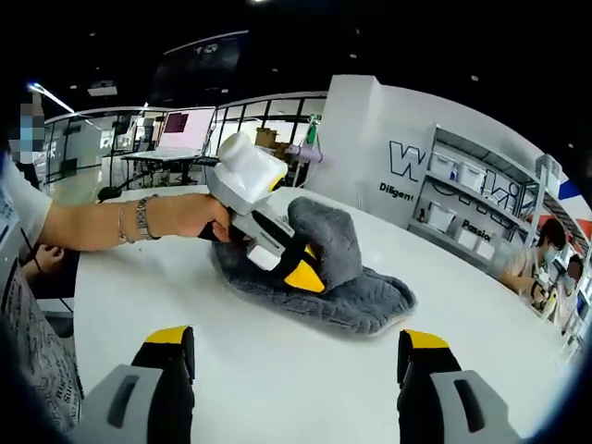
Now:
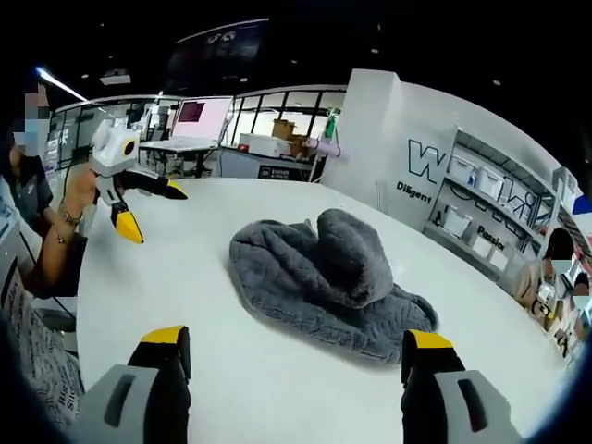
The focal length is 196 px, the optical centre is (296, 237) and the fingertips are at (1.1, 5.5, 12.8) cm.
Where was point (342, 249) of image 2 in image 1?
[311, 236]
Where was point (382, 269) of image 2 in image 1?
[351, 252]
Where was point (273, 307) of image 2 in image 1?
[254, 289]
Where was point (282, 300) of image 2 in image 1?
[262, 282]
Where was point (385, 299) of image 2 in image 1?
[357, 278]
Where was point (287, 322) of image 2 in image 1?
[264, 300]
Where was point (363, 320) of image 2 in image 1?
[333, 294]
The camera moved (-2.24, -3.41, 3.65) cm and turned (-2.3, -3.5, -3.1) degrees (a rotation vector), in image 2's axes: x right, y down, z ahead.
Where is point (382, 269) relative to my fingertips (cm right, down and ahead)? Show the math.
Match in image 1: (351, 252)
Lens distortion: too large to triangulate
Estimated depth ~ 24.2 cm
Right of the camera ~ 11.6 cm
Down from the camera ~ 4.3 cm
From the fingertips = (right, down, depth) - fingertips = (11.6, 4.3, 24.2) - (1.1, 5.5, 12.8) = (10.5, -1.2, 11.4) cm
Is that point where the fingertips would close? no
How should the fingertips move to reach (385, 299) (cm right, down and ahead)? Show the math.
Match in image 1: (357, 278)
Lens distortion: too large to triangulate
Estimated depth ~ 28.8 cm
Right of the camera ~ 14.7 cm
Down from the camera ~ 10.2 cm
From the fingertips = (right, down, depth) - fingertips = (14.7, 10.2, 28.8) - (1.1, 5.5, 12.8) = (13.6, 4.7, 16.0) cm
Is that point where the fingertips would close? no
